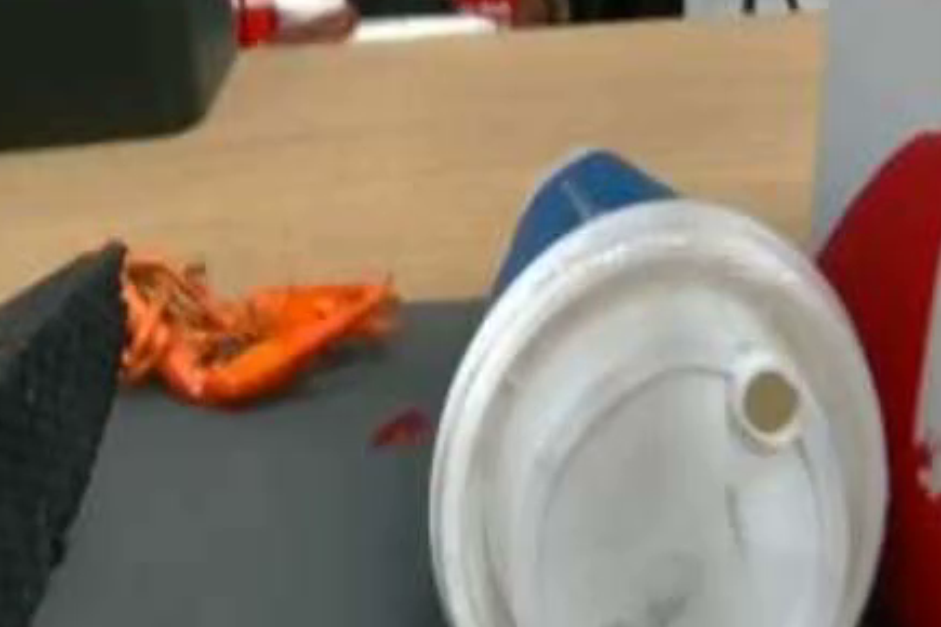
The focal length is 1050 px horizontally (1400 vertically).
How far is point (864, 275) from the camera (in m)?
0.215
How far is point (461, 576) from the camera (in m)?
0.212
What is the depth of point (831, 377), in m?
0.203
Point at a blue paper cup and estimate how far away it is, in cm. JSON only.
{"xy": [650, 481], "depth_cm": 20.9}
